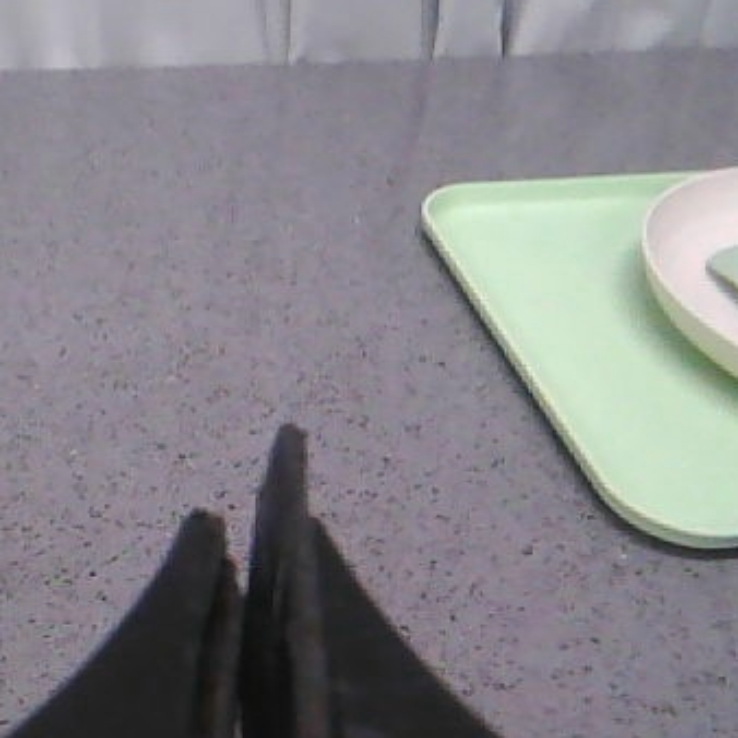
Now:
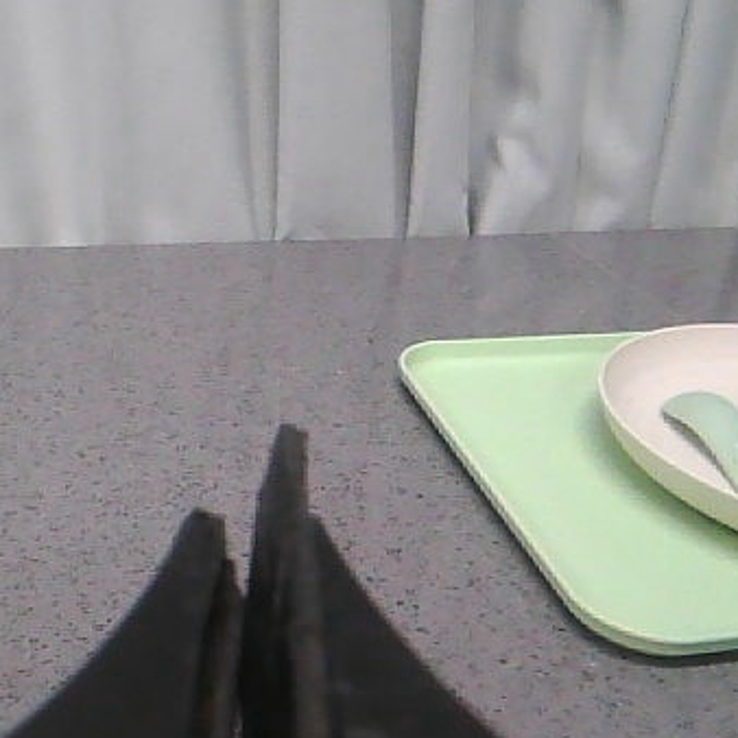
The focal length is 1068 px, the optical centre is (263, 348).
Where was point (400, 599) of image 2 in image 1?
[418, 482]
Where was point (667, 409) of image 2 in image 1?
[713, 265]
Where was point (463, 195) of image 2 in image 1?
[498, 9]
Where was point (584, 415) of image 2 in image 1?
[621, 271]
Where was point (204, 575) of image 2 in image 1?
on the gripper
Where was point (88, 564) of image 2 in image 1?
[84, 441]
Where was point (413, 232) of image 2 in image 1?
[441, 52]
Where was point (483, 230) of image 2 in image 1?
[518, 48]
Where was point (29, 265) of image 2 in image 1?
[19, 92]
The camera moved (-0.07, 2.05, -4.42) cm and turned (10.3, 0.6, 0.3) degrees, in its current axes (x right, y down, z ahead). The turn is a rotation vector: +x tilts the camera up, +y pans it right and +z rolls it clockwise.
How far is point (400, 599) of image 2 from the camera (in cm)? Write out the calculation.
Match in image 1: (418, 482)
Lens distortion: small
With the camera's turn undone = (418, 482) rotated by (-10.3, -0.6, -0.3) degrees = (414, 683)
Parallax in y = 683 - 599 = 84 px
Pixels from centre = 683 - 348 = 335 px
Depth = (focal length * move down - pixels from centre * move ahead) / parallax = (1068 * 2.05 - 335 * (-4.42)) / 84 = (2189.4 - (-1480.7)) / 84 = 3670.1 / 84 = 43.7 cm
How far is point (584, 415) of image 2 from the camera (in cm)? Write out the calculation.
Match in image 1: (621, 271)
Lens distortion: small
With the camera's turn undone = (621, 271) rotated by (-10.3, -0.6, -0.3) degrees = (610, 462)
Parallax in y = 462 - 415 = 47 px
Pixels from centre = 462 - 348 = 114 px
Depth = (focal length * move down - pixels from centre * move ahead) / parallax = (1068 * 2.05 - 114 * (-4.42)) / 47 = (2189.4 - (-503.88)) / 47 = 2693.28 / 47 = 57.3 cm
